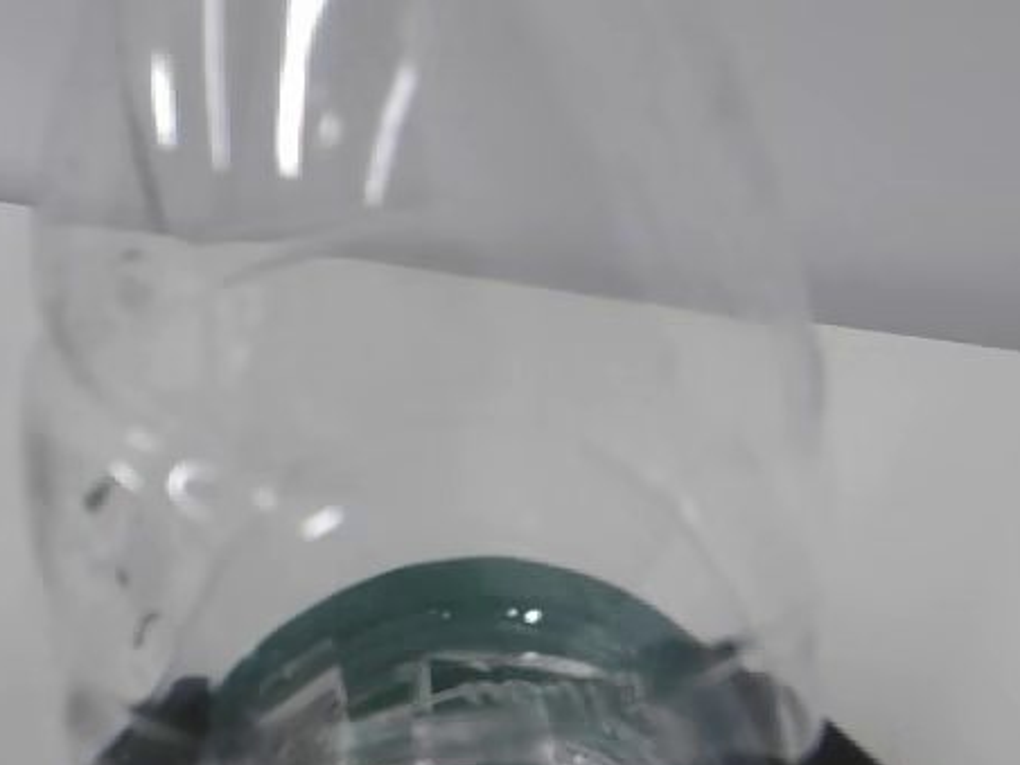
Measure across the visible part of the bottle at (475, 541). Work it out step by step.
Actual size ≈ 19.5 cm
Endpoints: (37, 541), (802, 541)
Size in pixels = 802 - 37 = 765 px
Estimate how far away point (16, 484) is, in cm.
31.4
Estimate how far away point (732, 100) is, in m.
0.330
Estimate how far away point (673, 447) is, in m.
0.302
